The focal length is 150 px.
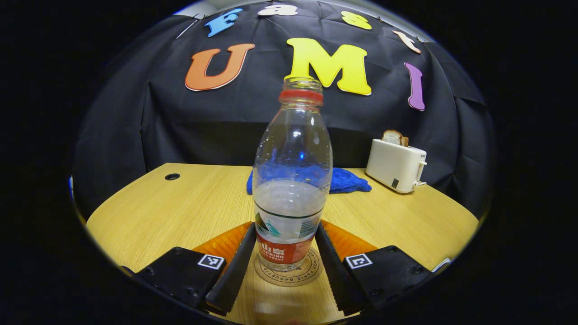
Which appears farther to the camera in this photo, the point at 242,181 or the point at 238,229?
the point at 242,181

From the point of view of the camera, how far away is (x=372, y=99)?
0.497 m

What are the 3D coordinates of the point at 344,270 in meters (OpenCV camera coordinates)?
(0.033, 0.070, 0.059)

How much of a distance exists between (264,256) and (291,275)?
0.141 feet

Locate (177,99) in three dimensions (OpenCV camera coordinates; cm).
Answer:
(-44.0, -30.1, 38.5)

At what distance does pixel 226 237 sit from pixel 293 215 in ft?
0.217

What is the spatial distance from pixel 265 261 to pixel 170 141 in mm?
606

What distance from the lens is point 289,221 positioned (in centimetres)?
9.1

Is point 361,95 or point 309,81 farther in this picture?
point 361,95

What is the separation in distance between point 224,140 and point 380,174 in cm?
55.0

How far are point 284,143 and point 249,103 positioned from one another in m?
0.449

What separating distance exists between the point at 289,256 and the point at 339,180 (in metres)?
0.280

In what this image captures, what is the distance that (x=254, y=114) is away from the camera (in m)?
0.462

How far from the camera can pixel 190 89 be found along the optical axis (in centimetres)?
38.5

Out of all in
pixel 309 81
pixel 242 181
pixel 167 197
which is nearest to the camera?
pixel 309 81

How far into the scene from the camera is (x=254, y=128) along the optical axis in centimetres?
48.0

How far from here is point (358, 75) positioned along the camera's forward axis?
458 mm

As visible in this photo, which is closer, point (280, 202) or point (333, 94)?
point (280, 202)

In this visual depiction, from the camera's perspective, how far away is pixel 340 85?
462 millimetres

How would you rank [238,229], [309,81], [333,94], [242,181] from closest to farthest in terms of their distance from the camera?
[309,81]
[238,229]
[242,181]
[333,94]

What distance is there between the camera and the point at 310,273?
0.119 metres

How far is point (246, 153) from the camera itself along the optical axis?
510 mm

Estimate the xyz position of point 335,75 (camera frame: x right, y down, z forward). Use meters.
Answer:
(0.189, -0.411, 0.449)
